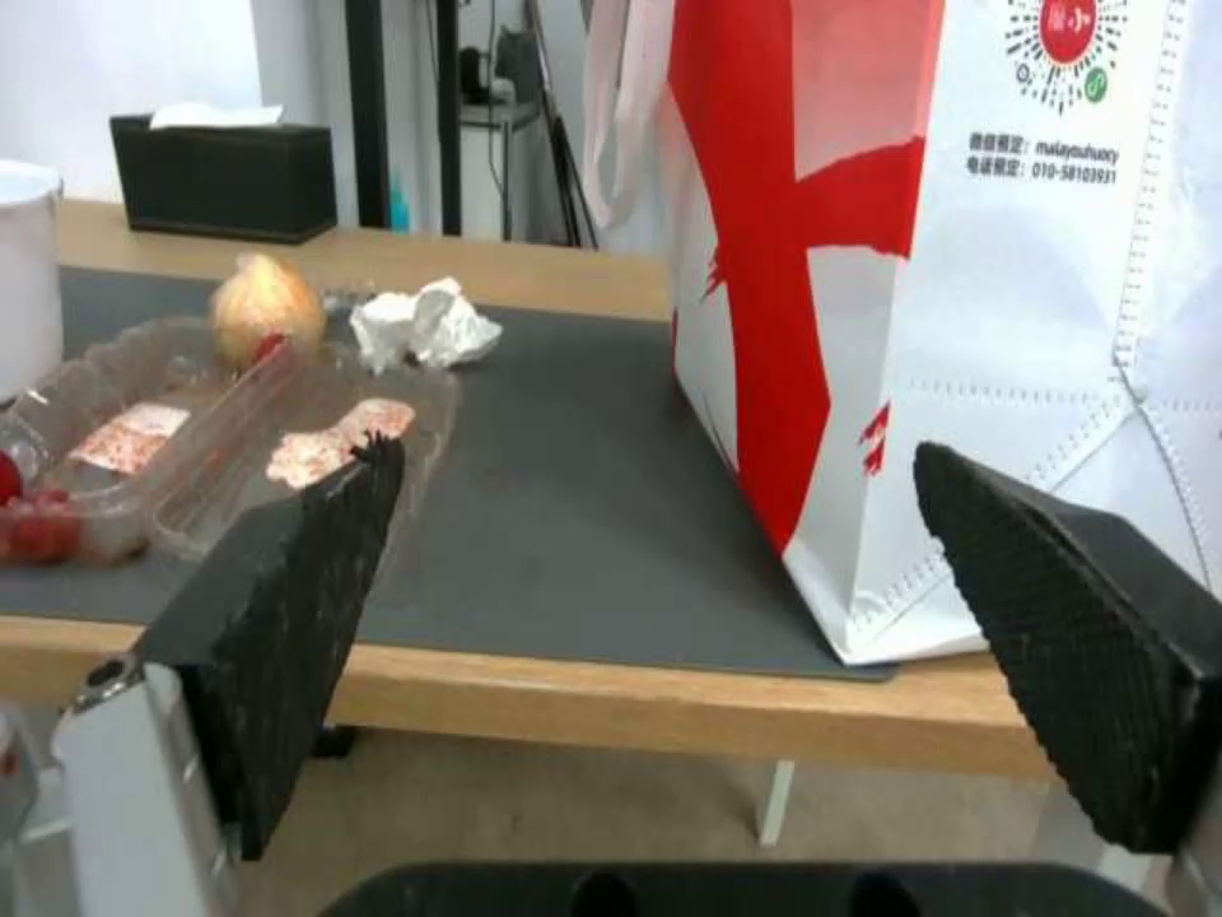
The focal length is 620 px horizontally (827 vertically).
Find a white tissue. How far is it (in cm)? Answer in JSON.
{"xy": [434, 322], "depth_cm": 46.7}
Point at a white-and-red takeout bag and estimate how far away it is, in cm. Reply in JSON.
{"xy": [943, 212], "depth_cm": 22.0}
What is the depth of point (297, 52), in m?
0.94
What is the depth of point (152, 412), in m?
0.37
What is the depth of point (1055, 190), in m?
0.22
